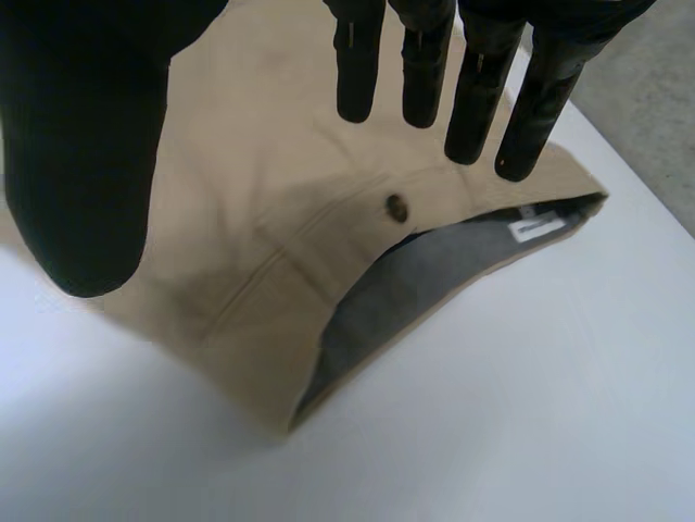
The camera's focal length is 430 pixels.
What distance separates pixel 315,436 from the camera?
Approximately 27.9 centimetres.
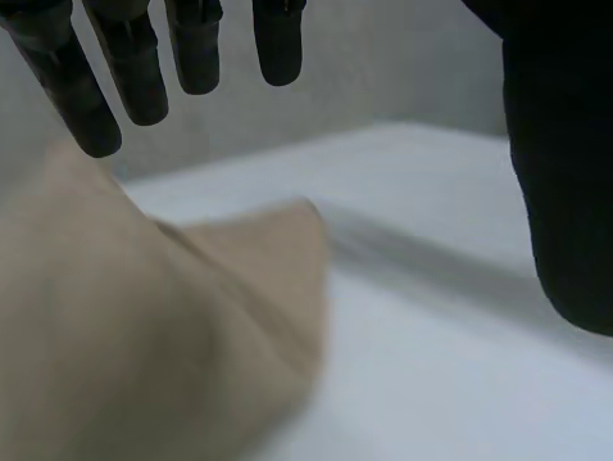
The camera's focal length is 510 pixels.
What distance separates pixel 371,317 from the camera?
Approximately 38.5 centimetres.
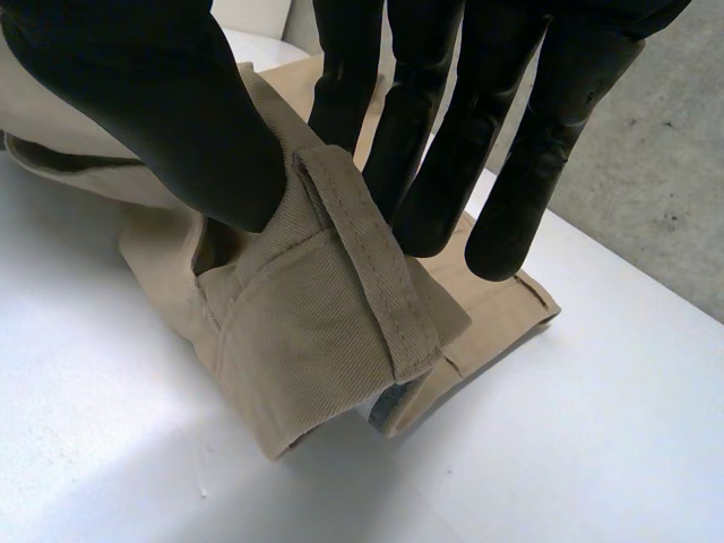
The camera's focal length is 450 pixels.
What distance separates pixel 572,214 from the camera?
Approximately 64.2 centimetres.
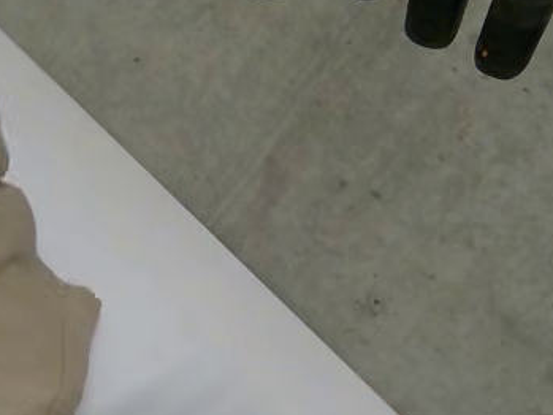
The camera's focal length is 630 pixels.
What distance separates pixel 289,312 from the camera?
Approximately 71.9 centimetres.
